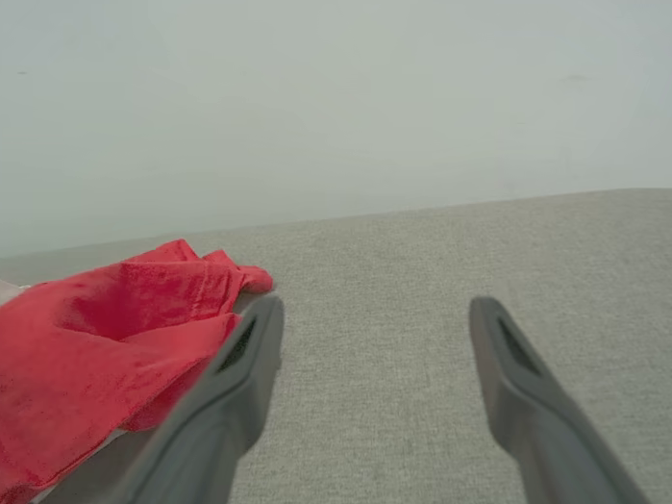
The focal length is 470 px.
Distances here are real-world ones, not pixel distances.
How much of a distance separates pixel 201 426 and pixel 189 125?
1.885ft

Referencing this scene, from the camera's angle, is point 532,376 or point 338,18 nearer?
point 532,376

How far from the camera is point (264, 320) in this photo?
0.097 meters

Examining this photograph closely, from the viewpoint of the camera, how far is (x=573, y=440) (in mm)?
67

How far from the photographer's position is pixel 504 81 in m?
0.547

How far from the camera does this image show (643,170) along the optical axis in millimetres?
588

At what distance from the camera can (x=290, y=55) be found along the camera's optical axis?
21.65 inches

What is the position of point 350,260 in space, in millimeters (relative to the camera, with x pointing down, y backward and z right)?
(7, -384, 12)

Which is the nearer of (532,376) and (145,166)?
(532,376)

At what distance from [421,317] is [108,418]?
187 millimetres

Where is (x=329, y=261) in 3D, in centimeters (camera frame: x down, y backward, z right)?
(0.7, -38.8, -0.5)

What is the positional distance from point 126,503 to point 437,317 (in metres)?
0.259

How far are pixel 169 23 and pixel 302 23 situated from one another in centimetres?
14.7

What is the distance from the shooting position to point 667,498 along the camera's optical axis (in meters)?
0.186

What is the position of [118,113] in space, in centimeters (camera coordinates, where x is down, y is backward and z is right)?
(-16.8, -59.5, -26.3)

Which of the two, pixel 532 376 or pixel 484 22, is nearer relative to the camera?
pixel 532 376

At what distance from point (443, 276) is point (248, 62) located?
0.364 m

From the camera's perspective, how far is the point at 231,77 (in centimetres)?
56.6

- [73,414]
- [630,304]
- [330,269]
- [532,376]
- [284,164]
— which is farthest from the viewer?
[284,164]

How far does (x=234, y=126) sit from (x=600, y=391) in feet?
1.644

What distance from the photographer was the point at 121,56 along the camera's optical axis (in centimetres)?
56.3

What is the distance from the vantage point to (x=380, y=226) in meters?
0.440

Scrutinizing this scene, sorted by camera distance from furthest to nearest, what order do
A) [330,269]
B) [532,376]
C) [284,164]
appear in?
[284,164], [330,269], [532,376]
